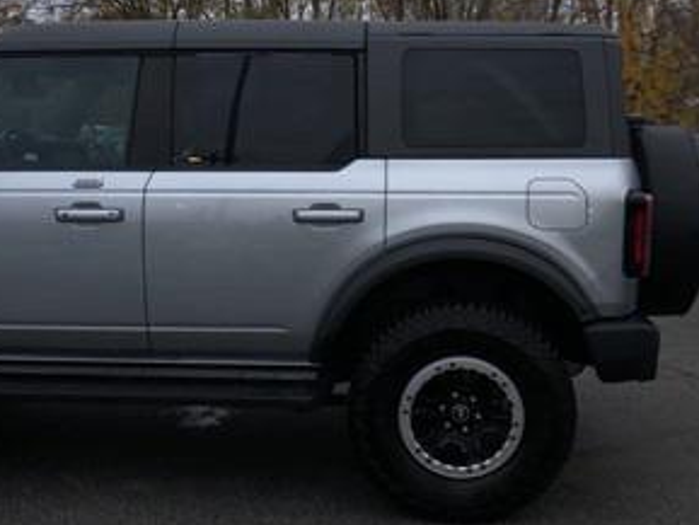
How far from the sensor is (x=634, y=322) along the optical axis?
4269 millimetres

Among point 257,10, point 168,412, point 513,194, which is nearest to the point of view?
point 513,194

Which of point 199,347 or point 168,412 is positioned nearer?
point 199,347

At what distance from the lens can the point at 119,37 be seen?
14.8 ft

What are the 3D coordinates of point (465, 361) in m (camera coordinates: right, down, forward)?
(0.47, 0.40, 4.22)

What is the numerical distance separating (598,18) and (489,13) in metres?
6.43

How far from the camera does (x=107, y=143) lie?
14.6 ft

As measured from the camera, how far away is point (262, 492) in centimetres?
463

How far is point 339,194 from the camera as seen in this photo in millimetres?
4238

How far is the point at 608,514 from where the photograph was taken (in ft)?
14.4

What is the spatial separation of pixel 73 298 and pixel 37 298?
0.16 metres

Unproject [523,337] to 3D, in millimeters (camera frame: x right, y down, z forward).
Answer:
(706, 304, 4191)

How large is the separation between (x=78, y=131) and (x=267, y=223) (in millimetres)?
948

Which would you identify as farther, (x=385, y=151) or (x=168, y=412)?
(x=168, y=412)

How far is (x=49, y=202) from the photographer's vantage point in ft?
14.3

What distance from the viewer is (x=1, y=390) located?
14.5ft

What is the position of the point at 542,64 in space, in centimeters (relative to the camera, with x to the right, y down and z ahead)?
(80, -82, 433)

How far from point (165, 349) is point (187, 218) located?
0.58 meters

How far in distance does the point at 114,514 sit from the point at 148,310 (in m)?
0.86

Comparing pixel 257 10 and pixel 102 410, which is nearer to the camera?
pixel 102 410

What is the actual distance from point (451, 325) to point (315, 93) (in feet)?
3.70

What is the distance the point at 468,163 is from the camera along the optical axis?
4.27 metres

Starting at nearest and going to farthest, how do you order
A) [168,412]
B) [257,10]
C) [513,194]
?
[513,194], [168,412], [257,10]
